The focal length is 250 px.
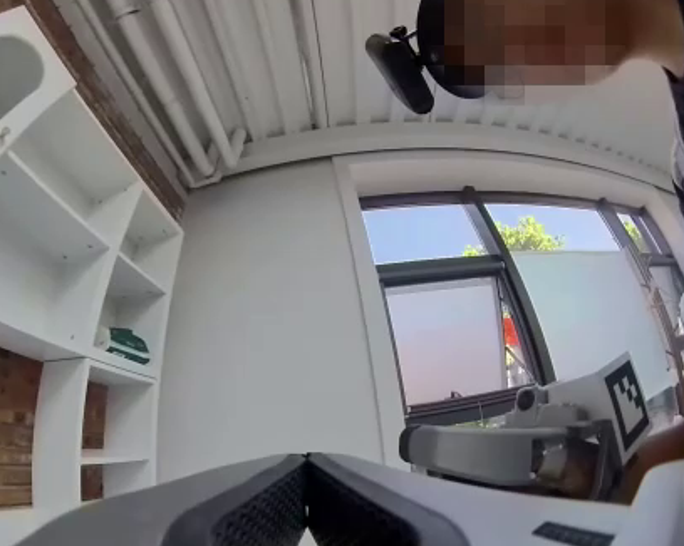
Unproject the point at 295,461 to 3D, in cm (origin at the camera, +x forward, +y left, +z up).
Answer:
(8.7, 1.8, -7.9)

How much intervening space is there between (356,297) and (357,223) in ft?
1.581

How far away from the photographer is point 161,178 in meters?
1.463

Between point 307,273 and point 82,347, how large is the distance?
1011 mm

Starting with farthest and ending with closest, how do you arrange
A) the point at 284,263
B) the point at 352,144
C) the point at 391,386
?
the point at 352,144, the point at 284,263, the point at 391,386

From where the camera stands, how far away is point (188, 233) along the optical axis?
5.007 ft

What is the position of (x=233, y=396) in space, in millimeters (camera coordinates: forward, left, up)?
(936, 463, -525)

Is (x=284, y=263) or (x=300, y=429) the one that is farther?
(x=284, y=263)

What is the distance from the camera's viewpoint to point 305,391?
0.964 m

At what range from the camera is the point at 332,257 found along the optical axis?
1364 millimetres

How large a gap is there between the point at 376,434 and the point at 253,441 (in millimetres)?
503

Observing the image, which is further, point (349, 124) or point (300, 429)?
point (349, 124)

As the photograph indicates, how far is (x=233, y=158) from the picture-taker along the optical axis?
152.7 centimetres

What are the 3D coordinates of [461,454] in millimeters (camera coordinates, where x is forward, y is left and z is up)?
(111, -69, -95)

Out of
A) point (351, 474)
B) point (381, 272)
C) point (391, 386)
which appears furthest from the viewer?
point (381, 272)

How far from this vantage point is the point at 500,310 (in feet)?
5.484

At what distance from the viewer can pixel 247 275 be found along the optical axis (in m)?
1.304

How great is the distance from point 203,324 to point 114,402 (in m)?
0.581

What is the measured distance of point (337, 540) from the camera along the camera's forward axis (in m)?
0.061

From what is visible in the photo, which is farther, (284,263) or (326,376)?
(284,263)

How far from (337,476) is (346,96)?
7.123 feet

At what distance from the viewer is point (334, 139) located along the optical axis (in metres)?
1.811

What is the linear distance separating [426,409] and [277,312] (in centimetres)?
88.4
